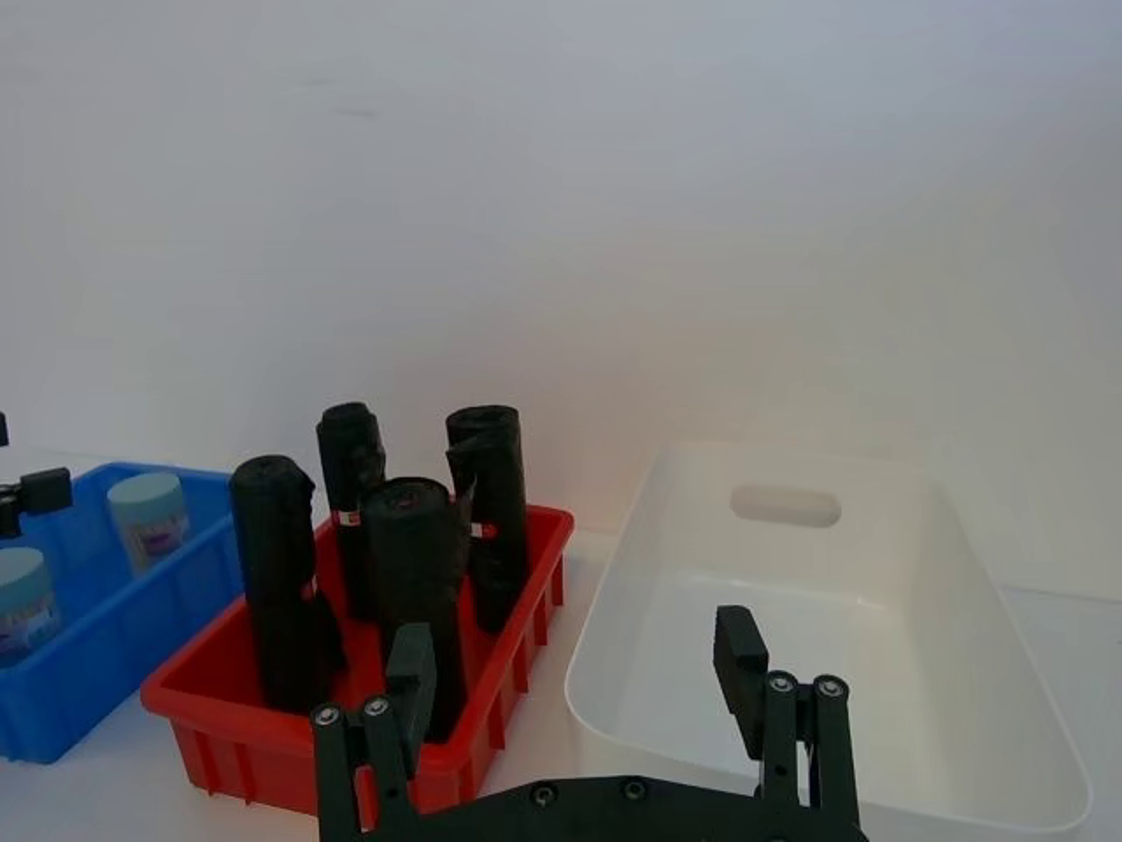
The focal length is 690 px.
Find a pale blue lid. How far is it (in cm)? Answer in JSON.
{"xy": [25, 577], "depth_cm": 42.9}
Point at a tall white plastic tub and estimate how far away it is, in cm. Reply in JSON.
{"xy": [851, 562], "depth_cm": 50.7}
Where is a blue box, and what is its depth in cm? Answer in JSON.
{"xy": [127, 621], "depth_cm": 42.9}
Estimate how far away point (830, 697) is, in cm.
13.8
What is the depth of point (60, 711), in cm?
39.1
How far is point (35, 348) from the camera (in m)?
0.737
